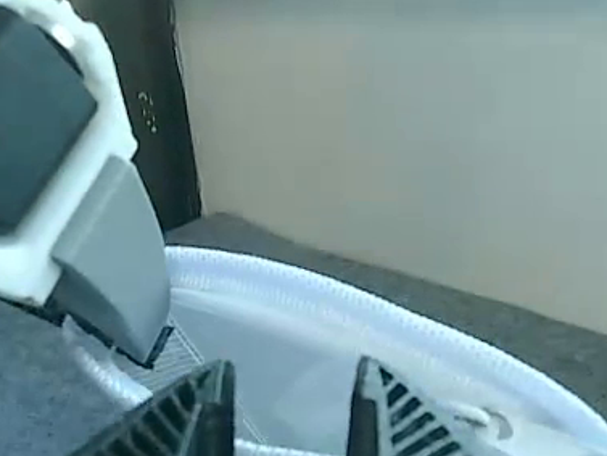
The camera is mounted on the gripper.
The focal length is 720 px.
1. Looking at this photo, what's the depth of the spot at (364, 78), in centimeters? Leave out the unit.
57.7
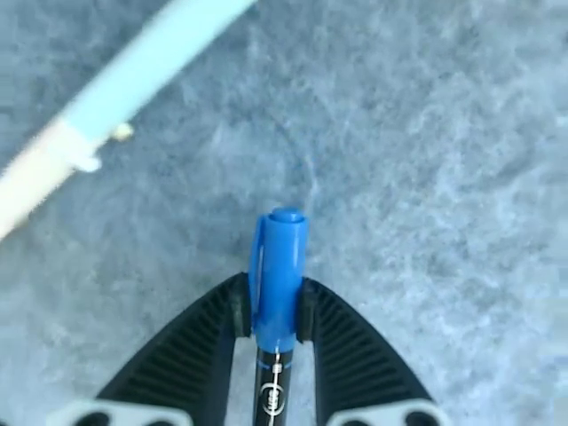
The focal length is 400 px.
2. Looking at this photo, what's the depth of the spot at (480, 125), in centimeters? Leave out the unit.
11.1
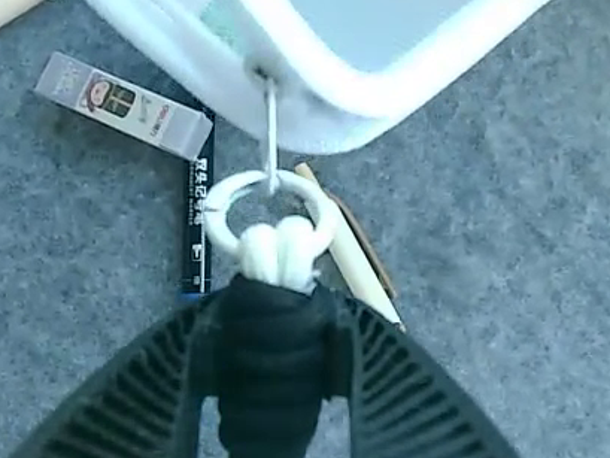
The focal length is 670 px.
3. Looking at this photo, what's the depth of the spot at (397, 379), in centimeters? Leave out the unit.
10.2
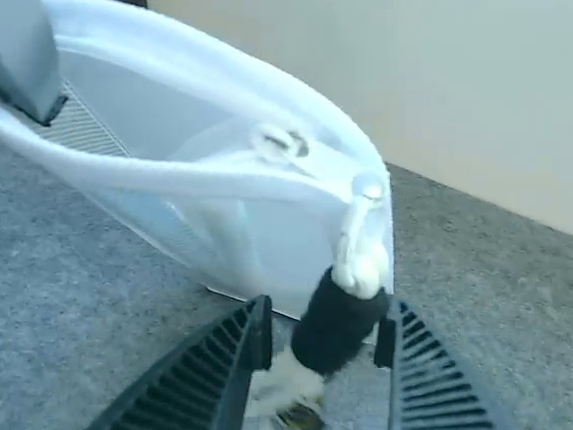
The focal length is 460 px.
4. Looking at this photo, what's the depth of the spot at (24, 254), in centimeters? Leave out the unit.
33.0
